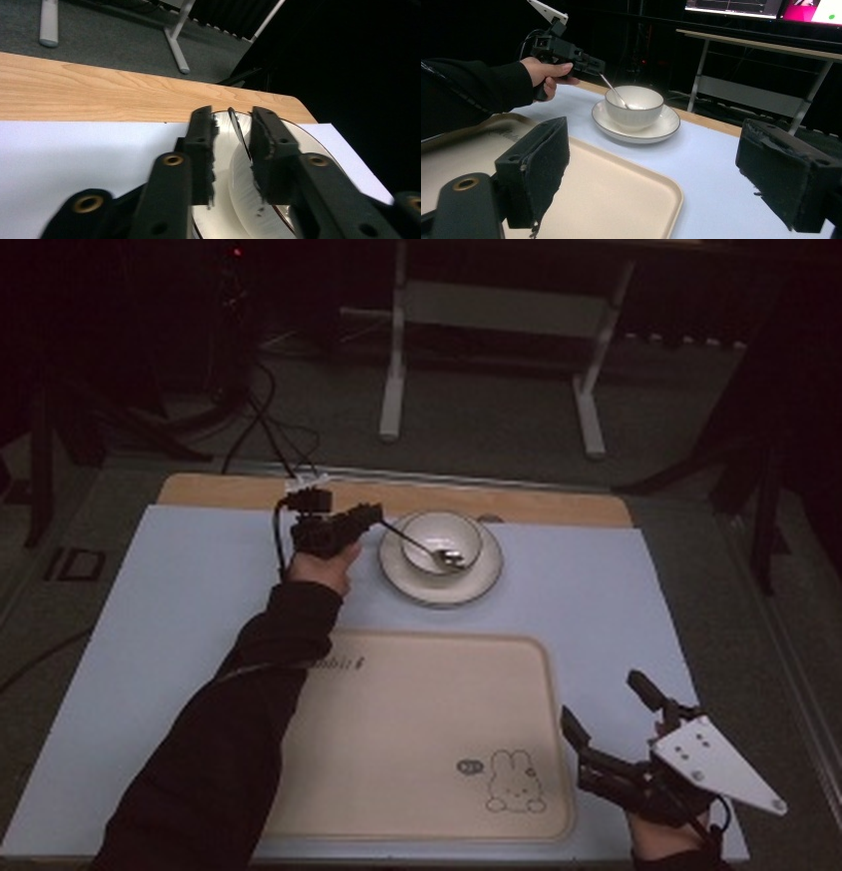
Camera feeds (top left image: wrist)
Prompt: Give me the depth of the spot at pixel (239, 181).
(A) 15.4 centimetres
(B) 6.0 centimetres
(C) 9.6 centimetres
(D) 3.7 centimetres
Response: (A) 15.4 centimetres

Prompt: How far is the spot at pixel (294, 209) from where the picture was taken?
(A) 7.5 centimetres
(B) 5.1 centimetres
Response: (A) 7.5 centimetres

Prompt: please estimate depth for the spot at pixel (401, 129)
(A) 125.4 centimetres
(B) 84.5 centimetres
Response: (B) 84.5 centimetres

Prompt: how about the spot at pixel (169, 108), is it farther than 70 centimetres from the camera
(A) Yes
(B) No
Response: (B) No

